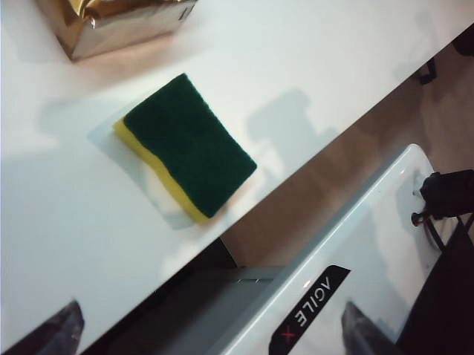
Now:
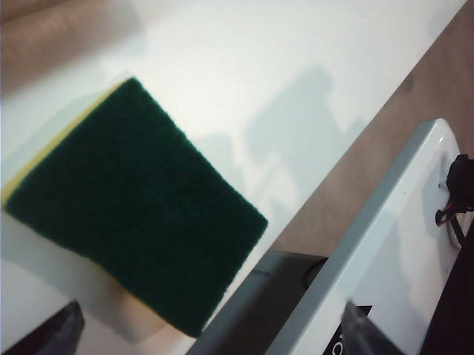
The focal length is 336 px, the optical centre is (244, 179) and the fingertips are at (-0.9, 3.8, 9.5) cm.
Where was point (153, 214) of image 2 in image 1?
[189, 144]
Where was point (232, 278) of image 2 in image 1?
[233, 192]
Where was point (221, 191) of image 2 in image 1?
[228, 140]
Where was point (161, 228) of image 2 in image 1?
[193, 152]
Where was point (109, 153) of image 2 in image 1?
[170, 107]
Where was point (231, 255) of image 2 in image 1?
[232, 178]
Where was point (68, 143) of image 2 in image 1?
[152, 98]
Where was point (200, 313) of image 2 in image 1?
[213, 205]
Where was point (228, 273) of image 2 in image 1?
[230, 188]
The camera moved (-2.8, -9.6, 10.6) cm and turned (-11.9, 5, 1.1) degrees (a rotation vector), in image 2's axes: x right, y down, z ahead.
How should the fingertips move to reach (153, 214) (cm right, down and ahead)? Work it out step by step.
Same point in image 1: (189, 144)
Lens distortion: small
Without the rotation = (189, 144) rotated by (11.9, -5, -1.1) degrees = (154, 71)
Disparity in y = 71 - 214 = -143 px
Pixels from centre = 71 - 179 = -108 px
Depth = (focal length * move down - pixels from centre * move ahead) / disparity = (336 * (-9.6) - (-108) * 10.6) / (-143) = (-3225.6 - (-1144.8)) / (-143) = -2080.8 / (-143) = 14.6 cm
Right of the camera = (x - centre x) * depth / focal length = (153 - 244) * 14.6 / 336 = -4.0 cm
Down from the camera = (y - centre y) * depth / focal length = (214 - 179) * 14.6 / 336 = 1.5 cm
From the fingertips = (right, down, depth) - fingertips = (-4.0, 1.5, 14.6) - (-0.9, 3.8, 9.5) = (-3.1, -2.3, 5.1) cm
Is that point where the fingertips would close? no
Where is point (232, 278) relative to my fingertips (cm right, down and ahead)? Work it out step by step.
Same point in image 1: (233, 192)
Lens distortion: small
Without the rotation = (233, 192) rotated by (11.9, -5, -1.1) degrees = (203, 122)
Disparity in y = 122 - 278 = -156 px
Pixels from centre = 122 - 179 = -57 px
Depth = (focal length * move down - pixels from centre * move ahead) / disparity = (336 * (-9.6) - (-57) * 10.6) / (-156) = (-3225.6 - (-604.2)) / (-156) = -2621.4 / (-156) = 16.8 cm
Right of the camera = (x - centre x) * depth / focal length = (232 - 244) * 16.8 / 336 = -0.6 cm
Down from the camera = (y - centre y) * depth / focal length = (278 - 179) * 16.8 / 336 = 5.0 cm
From the fingertips = (right, down, depth) - fingertips = (-0.6, 5.0, 16.8) - (-0.9, 3.8, 9.5) = (0.3, 1.2, 7.3) cm
Is that point where the fingertips would close? no
